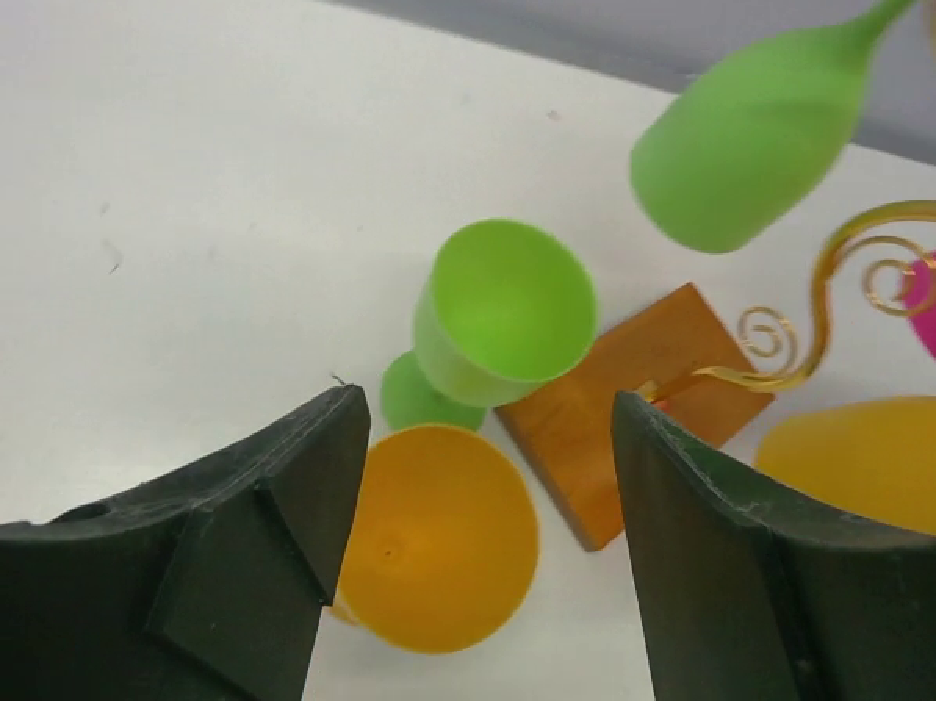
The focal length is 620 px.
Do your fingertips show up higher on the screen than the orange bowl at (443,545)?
Yes.
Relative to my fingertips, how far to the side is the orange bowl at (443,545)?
Relative to the jaws, the side-to-side position of the orange bowl at (443,545) is 2.6 centimetres to the left.
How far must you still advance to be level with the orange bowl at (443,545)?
Along the gripper's pointing direction, the orange bowl at (443,545) lies ahead of the fingertips by 2.1 centimetres.
